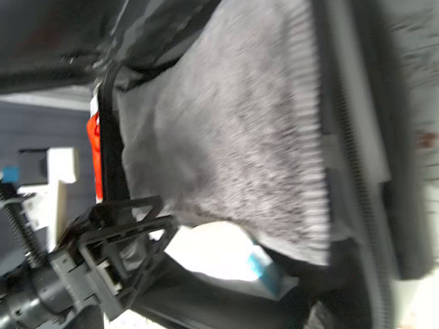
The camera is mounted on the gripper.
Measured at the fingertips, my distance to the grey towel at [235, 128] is 17.4 cm.
